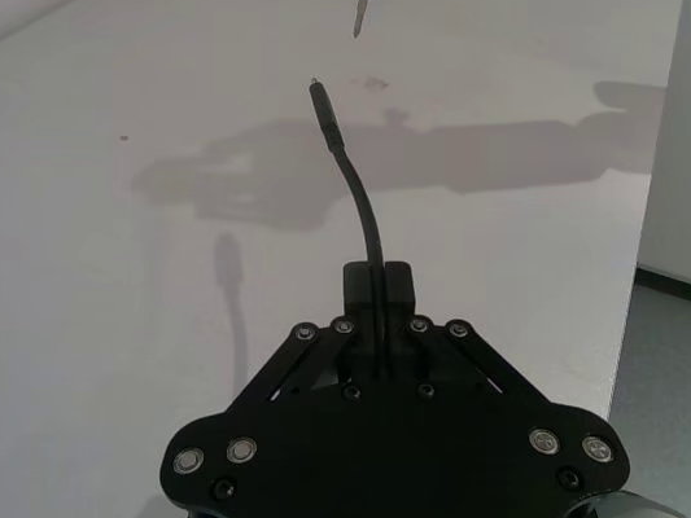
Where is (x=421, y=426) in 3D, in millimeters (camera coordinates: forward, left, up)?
(105, -16, -34)

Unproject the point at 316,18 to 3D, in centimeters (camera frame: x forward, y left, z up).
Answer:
(44.5, 2.6, 21.5)

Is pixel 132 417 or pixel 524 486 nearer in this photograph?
pixel 524 486

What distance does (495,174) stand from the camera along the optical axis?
332mm

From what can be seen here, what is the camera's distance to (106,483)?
0.226 m

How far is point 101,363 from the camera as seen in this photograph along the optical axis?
0.845 feet

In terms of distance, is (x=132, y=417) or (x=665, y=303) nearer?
(x=132, y=417)

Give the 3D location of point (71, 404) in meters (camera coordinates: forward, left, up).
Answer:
(0.246, 0.128, -0.068)

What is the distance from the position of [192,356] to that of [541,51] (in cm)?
36.5

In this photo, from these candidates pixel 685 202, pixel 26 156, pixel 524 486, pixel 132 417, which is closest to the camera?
pixel 524 486

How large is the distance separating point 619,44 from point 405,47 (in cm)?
18.6

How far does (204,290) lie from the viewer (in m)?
0.281

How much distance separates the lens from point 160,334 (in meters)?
0.267

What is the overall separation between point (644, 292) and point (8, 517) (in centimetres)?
106.7

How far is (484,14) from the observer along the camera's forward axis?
0.451m

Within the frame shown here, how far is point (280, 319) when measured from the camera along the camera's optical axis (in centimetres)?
27.2

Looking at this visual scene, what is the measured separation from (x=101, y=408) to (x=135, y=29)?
336mm

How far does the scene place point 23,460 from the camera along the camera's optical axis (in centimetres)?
23.1

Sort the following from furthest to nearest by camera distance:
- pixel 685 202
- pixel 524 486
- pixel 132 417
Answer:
1. pixel 685 202
2. pixel 132 417
3. pixel 524 486

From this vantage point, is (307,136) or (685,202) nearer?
(307,136)

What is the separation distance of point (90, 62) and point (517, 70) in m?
0.343

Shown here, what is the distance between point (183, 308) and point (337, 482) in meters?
0.199

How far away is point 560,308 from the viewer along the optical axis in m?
0.271
